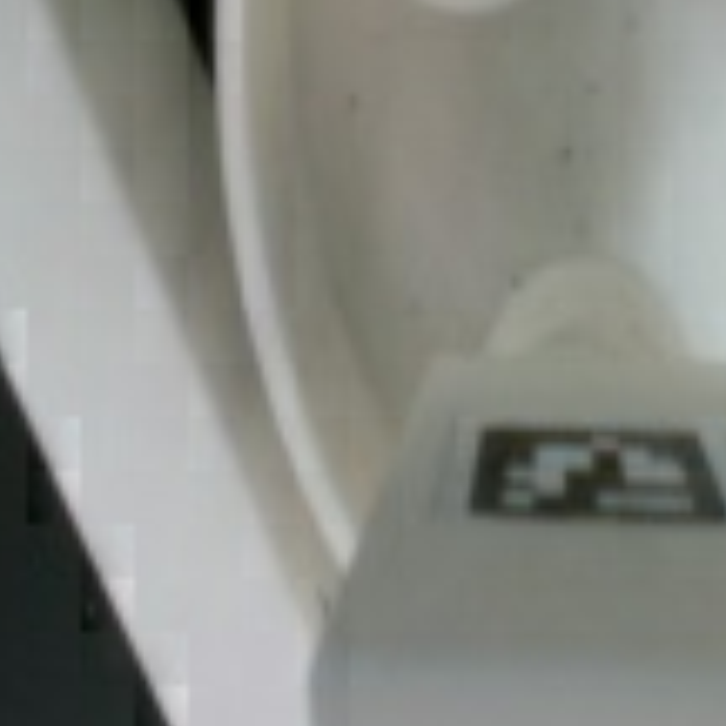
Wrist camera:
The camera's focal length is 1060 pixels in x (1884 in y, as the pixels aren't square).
So is the round seat at [399, 171] further from the camera than 200mm, would you say? Write 1 for yes and 0 for no. -> 0
The spot at [440, 278] — depth? Tell me briefly. -> The spot at [440, 278] sits about 125mm away.
Say the depth of the rail at [30, 238]. Tell me briefly. -> I'd estimate 131mm.
What's the distance to the spot at [507, 305] from the camera position? Tell me briefly. -> It's about 125mm away.
How long would a straight line from the round seat at [399, 171] to the rail at [30, 238] be? Tell me briefly. -> My estimate is 43mm.
Can you tell how far the spot at [346, 366] is from the camera? Tell me briefly. -> 124mm, roughly.
